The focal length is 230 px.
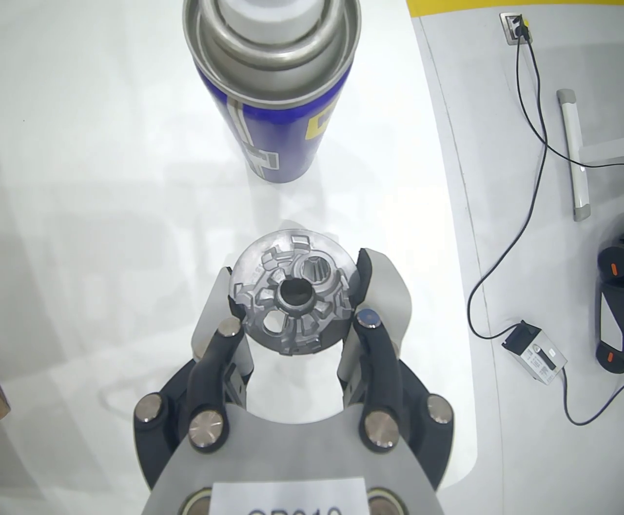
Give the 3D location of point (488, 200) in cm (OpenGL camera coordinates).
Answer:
(63.3, 20.4, -78.3)

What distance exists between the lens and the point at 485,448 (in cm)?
96.2

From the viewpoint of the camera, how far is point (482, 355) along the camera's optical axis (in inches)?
33.84

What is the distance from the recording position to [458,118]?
2.443ft

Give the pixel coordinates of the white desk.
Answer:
[97, 170]

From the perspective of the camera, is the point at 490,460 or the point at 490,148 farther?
the point at 490,460

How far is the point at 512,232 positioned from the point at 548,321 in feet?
1.33

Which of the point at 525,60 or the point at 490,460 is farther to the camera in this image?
the point at 490,460

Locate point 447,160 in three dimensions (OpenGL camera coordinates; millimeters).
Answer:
(474, 329, -760)

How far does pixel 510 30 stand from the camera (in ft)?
2.40

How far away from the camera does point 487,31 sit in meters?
0.72

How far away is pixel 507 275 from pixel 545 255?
18.5cm

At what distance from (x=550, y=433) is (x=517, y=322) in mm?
683

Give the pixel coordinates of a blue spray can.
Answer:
[274,97]

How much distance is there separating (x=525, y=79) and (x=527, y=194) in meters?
0.42

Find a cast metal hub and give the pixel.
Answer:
(292, 312)

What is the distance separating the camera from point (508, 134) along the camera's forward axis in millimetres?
764

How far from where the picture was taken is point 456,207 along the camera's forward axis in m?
0.78

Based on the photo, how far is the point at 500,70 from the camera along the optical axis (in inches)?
29.05
